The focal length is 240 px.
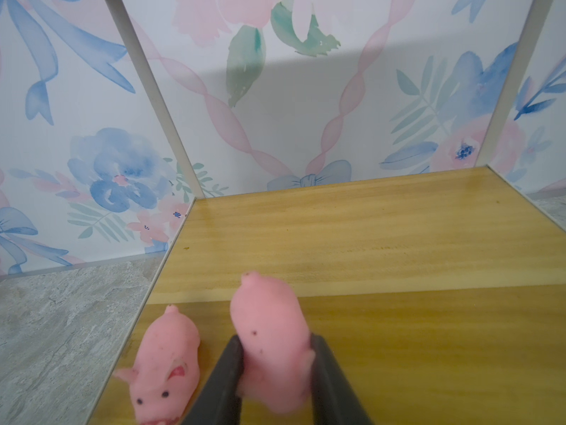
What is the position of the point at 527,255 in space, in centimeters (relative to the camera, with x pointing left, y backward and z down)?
(-15.3, -15.4, 2.5)

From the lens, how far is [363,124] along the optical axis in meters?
0.355

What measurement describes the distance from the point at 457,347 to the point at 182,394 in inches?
5.34

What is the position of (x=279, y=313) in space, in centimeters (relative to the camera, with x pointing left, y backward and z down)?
(0.2, -8.9, 3.5)

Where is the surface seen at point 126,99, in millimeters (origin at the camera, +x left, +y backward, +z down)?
(210, -314, -142)

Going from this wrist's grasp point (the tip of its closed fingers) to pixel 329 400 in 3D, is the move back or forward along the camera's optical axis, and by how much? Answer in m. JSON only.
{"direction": "back", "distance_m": 0.031}

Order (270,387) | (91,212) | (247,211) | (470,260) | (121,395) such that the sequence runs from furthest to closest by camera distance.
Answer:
(91,212)
(247,211)
(470,260)
(121,395)
(270,387)

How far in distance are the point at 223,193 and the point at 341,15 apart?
28.3 centimetres

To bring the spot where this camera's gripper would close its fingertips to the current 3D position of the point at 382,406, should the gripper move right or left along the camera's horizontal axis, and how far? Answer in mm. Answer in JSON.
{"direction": "right", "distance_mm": 49}

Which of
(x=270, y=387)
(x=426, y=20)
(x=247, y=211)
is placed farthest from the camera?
(x=426, y=20)

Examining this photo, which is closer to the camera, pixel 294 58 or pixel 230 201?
pixel 230 201

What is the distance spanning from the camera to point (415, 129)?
36.4cm

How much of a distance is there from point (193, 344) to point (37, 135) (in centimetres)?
40.4

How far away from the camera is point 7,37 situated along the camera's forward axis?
26.6cm

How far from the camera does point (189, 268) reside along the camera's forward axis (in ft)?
0.615

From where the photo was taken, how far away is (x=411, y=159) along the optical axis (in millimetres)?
392

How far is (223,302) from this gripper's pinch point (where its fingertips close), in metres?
0.075

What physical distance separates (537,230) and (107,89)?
455 mm

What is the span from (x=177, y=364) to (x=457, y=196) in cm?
22.9

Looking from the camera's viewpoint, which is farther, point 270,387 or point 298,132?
point 298,132

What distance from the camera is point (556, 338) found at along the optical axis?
0.119 m

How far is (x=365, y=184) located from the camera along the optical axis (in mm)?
231

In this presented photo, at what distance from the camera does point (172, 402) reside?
0.108 metres

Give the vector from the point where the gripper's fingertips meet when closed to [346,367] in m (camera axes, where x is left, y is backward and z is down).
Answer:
(-0.036, -0.028, 0.023)

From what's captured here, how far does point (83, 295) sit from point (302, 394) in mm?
468

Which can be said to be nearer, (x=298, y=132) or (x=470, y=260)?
(x=470, y=260)

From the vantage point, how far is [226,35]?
28.1cm
